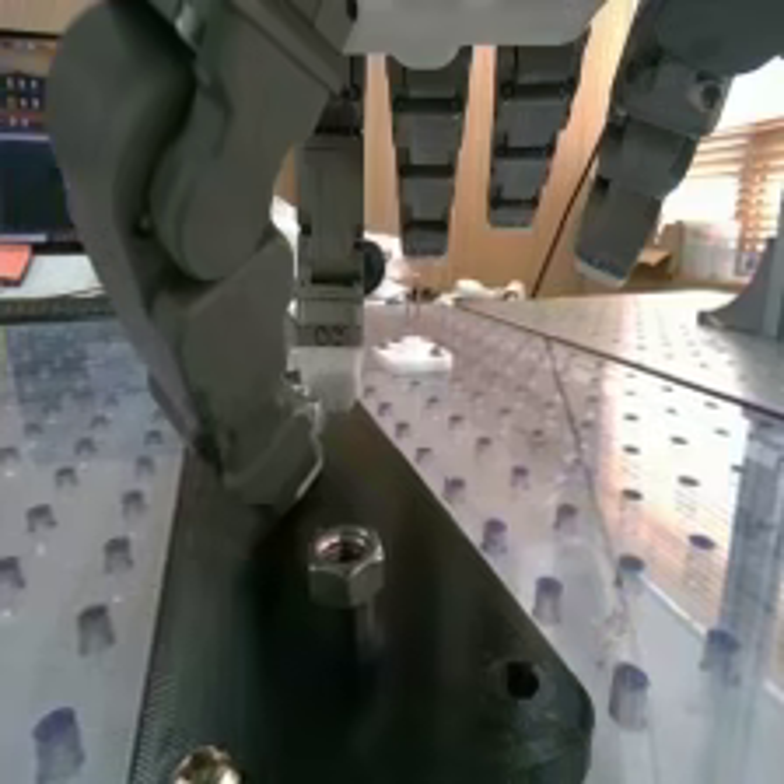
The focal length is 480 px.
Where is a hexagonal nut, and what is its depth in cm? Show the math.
Position in the image: (351, 572)
Endpoints: (309, 567), (383, 567)
Size in the image = 383 - 309 = 74 px
True size ≈ 1.3 cm
Depth = focal length × true size / size in the image = 480 × 1.3 / 74 = 8.4 cm
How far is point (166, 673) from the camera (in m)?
0.081
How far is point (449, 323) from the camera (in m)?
0.431
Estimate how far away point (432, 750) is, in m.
0.070
